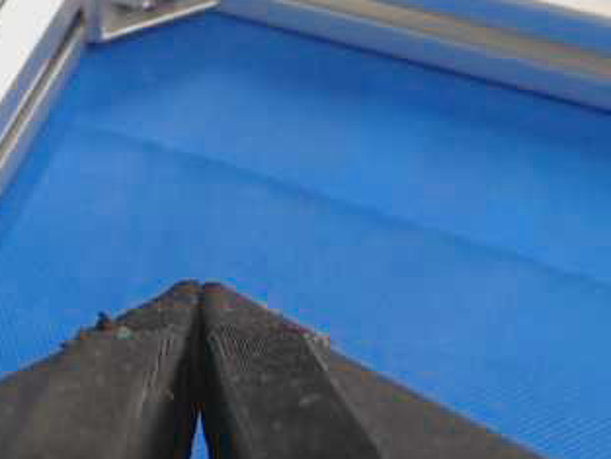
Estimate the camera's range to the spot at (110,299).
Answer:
10.7 in
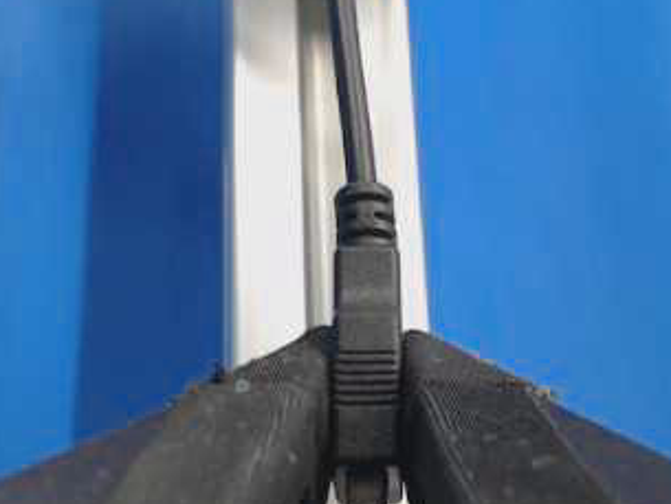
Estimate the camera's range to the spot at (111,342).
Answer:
8.9 in
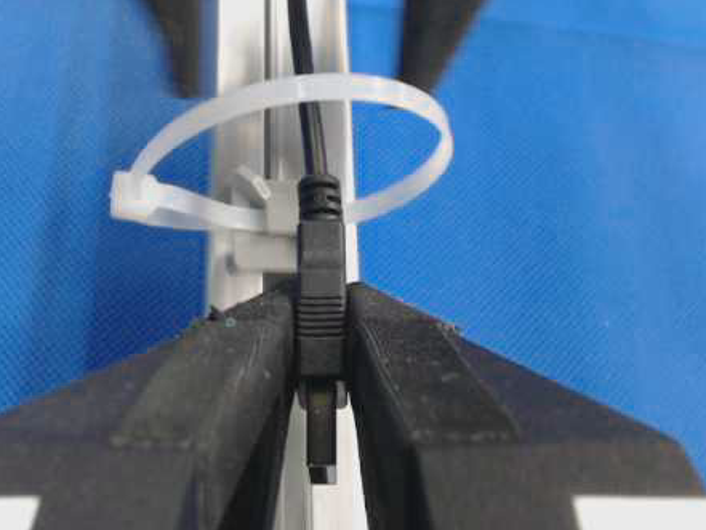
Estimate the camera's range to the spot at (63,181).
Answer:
8.8 in
